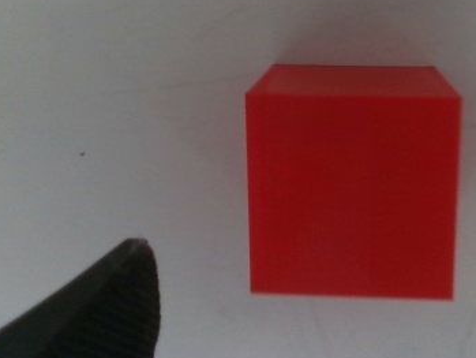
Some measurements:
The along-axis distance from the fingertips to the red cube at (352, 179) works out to 1.9 centimetres.
